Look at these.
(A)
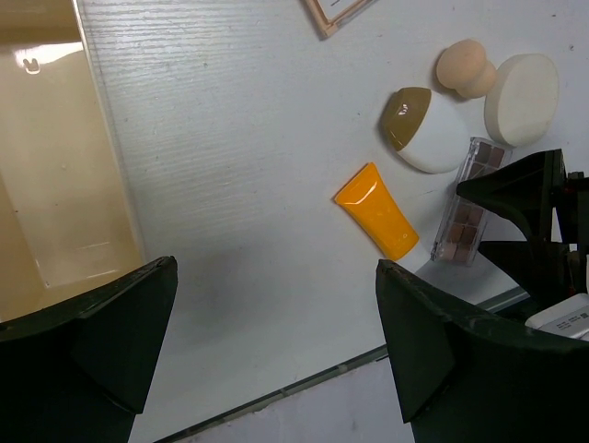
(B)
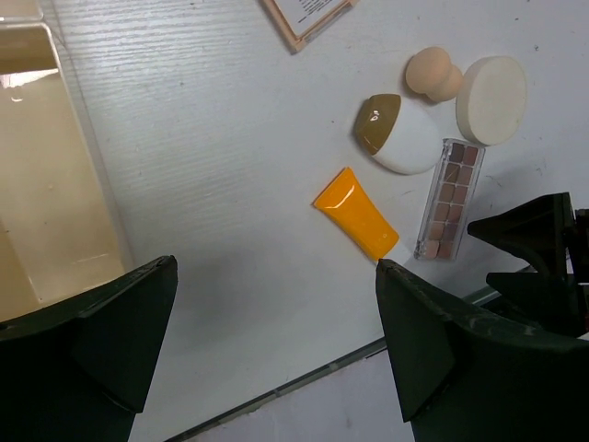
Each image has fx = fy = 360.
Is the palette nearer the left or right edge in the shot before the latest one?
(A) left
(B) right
B

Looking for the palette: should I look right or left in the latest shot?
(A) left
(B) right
B

